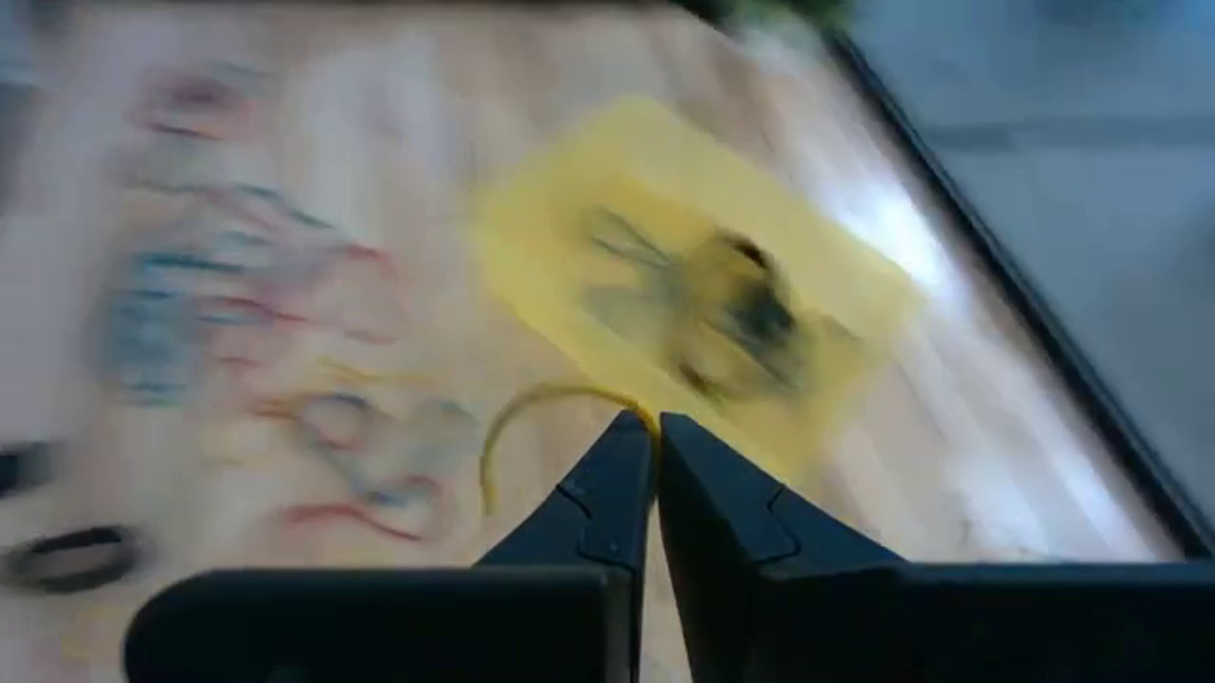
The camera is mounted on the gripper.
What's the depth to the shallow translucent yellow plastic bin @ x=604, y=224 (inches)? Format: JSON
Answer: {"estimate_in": 18.6}
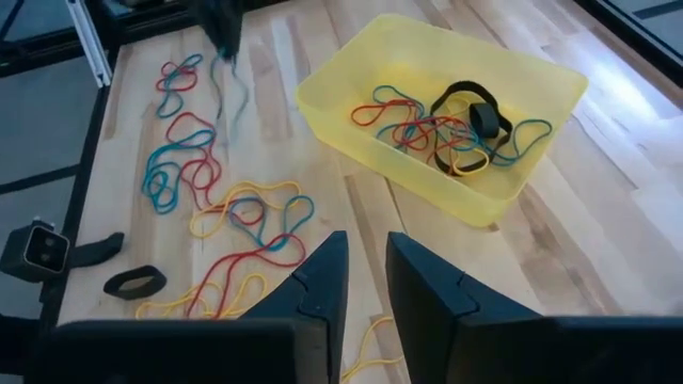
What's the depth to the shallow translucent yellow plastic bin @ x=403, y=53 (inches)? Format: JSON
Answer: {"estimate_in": 18.9}
